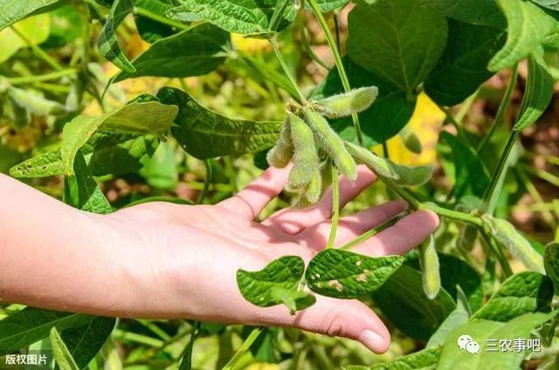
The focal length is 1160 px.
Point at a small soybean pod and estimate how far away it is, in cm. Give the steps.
Pixel: (302, 154)
Edge pixels: (300, 117), (302, 187)
Size in pixels = √((302 - 300)² + (187 - 117)²) = 70 px
Physical size ≈ 3.6 cm
Depth = focal length · physical size / size in pixels = 1160 · 3.6 / 70 = 59.7 cm
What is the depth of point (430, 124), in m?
0.916
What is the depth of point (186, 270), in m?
0.617
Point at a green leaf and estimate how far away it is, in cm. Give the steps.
Pixel: (216, 129)
Edge pixels: (157, 97), (272, 146)
Size in pixels = √((272 - 157)² + (146 - 97)²) = 125 px
Physical size ≈ 7.4 cm
Depth = focal length · physical size / size in pixels = 1160 · 7.4 / 125 = 68.7 cm
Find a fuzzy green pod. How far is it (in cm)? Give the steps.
Pixel: (390, 167)
Edge pixels: (345, 145), (427, 181)
Size in pixels = √((427 - 345)² + (181 - 145)²) = 90 px
Physical size ≈ 5.0 cm
Depth = focal length · physical size / size in pixels = 1160 · 5.0 / 90 = 64.4 cm
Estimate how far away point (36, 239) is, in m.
0.599
